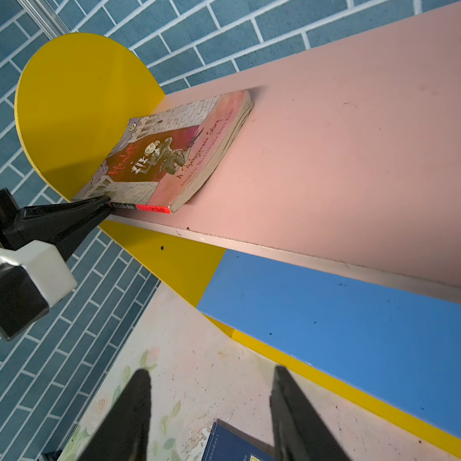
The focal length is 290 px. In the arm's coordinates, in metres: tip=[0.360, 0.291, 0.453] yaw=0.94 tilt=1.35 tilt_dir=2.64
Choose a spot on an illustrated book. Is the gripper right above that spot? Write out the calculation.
Illustrated book: pixel (178, 144)
Spot straight below the gripper: (248, 411)
Error right in the picture ≈ -0.037 m
Error up in the picture ≈ 0.207 m
Picture right, in the arm's axes = (cos(yaw), sin(yaw)) = (cos(0.94), sin(0.94)) = (0.590, 0.808)
Picture up, in the arm's axes = (-sin(yaw), cos(yaw)) = (-0.808, 0.590)
Move = error right * picture right + error up * picture up = -0.037 * (0.590, 0.808) + 0.207 * (-0.808, 0.590) = (-0.189, 0.092) m
Target = tip + move = (0.360, 0.291) + (-0.189, 0.092) = (0.171, 0.383) m
Length of the move = sqrt((-0.189)^2 + 0.092^2) = 0.210 m
Lined up (within 0.02 m)? 0.210 >= 0.02, so no
